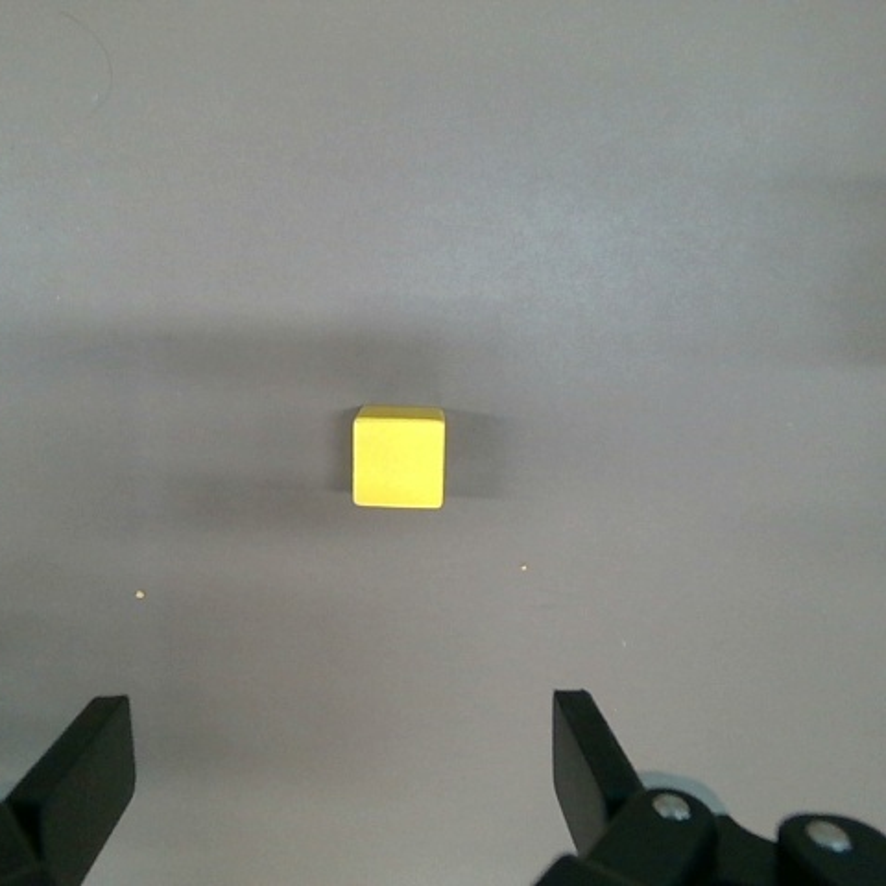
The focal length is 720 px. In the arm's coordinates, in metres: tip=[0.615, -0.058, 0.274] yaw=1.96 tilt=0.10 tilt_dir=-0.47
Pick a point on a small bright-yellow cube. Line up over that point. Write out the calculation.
Small bright-yellow cube: pixel (395, 438)
Spot straight below the gripper: (397, 479)
Error right in the image ≈ 0.000 m
Error up in the image ≈ 0.023 m
Image right, in the arm's axes = (cos(yaw), sin(yaw)) = (cos(1.96), sin(1.96)) = (-0.379, 0.925)
Image up, in the arm's axes = (-sin(yaw), cos(yaw)) = (-0.925, -0.379)
Move = error right · image right + error up · image up = 0.000 · (-0.379, 0.925) + 0.023 · (-0.925, -0.379) = (-0.021, -0.009) m
Goal = tip + move = (0.615, -0.058) + (-0.021, -0.009) = (0.594, -0.067) m
Length of the move = √((-0.021)² + (-0.009)²) = 0.023 m
Lined up already (within 0.02 m)? 0.023 ≥ 0.02, so no
